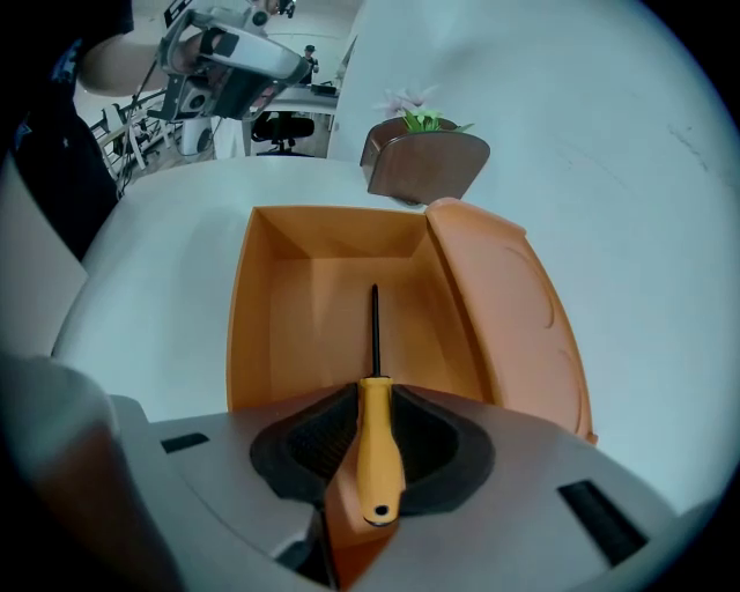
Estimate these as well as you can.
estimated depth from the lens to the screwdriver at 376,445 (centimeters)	9.7
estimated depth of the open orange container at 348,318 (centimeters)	14.1
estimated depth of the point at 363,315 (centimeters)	14.5
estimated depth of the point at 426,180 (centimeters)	23.0
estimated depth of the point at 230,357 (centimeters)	6.7
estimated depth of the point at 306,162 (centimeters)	25.1
